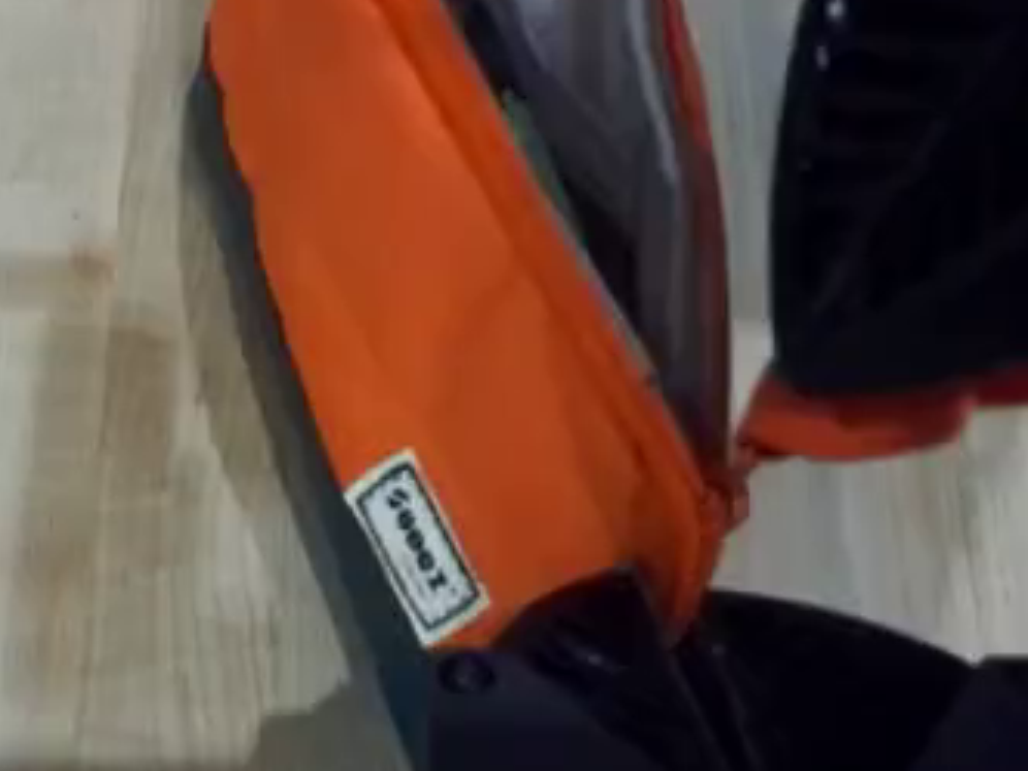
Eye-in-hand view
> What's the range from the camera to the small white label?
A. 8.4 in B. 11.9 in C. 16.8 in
A
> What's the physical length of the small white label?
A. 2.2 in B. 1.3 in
B
